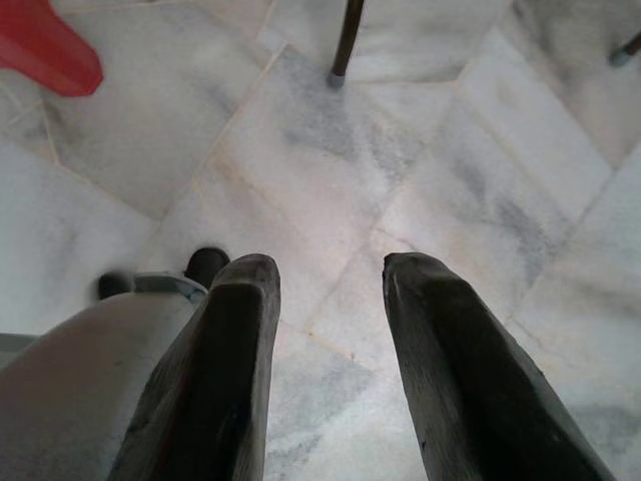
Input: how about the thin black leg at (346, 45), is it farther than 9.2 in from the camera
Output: Yes
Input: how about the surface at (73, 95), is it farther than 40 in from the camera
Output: No
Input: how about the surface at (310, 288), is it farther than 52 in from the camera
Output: No
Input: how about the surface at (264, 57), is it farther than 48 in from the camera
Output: No
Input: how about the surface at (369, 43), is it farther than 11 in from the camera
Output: Yes
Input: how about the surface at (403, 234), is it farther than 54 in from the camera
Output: No
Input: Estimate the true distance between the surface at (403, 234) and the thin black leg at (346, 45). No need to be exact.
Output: Approximately 12 in
